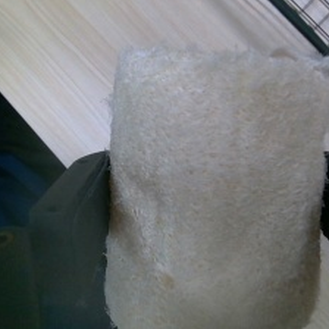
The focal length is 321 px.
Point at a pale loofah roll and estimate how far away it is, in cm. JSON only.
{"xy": [215, 190], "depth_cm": 7.7}
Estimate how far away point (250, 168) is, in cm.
7.7
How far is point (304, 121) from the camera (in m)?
0.08
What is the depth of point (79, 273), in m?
0.07
